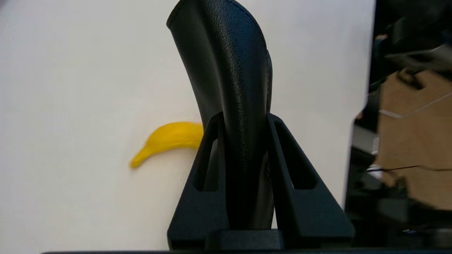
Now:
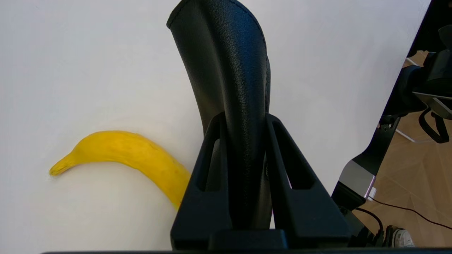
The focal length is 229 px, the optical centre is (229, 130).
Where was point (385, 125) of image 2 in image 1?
[372, 92]
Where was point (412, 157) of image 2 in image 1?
[402, 132]
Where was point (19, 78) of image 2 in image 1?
[91, 100]
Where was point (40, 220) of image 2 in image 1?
[129, 207]
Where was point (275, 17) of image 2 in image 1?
[267, 23]
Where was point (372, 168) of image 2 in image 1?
[372, 127]
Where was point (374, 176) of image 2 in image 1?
[376, 136]
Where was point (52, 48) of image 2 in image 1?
[111, 74]
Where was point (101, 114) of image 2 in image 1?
[158, 116]
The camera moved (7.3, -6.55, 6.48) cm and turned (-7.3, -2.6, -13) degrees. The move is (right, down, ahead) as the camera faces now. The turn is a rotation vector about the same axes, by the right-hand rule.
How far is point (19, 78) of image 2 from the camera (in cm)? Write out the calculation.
In image 1: (91, 100)
Lens distortion: small
With the camera's turn undone = (91, 100) rotated by (7.3, 2.6, 13) degrees = (114, 41)
Parallax in x = 114 − 19 = 95 px
Pixels from centre = 114 − 229 = -115 px
Depth = (focal length × move right − pixels from centre × move ahead) ÷ parallax = (229 × 7.3 − (-115) × 6.48) ÷ 95 = (1671.7 − (-745.2)) ÷ 95 = 2416.9 ÷ 95 = 25.4 cm
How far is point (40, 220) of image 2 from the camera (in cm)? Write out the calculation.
In image 1: (129, 207)
Lens distortion: small
With the camera's turn undone = (129, 207) rotated by (7.3, 2.6, 13) degrees = (133, 153)
Parallax in x = 133 − 40 = 93 px
Pixels from centre = 133 − 229 = -96 px
Depth = (focal length × move right − pixels from centre × move ahead) ÷ parallax = (229 × 7.3 − (-96) × 6.48) ÷ 93 = (1671.7 − (-622.08)) ÷ 93 = 2293.78 ÷ 93 = 24.7 cm
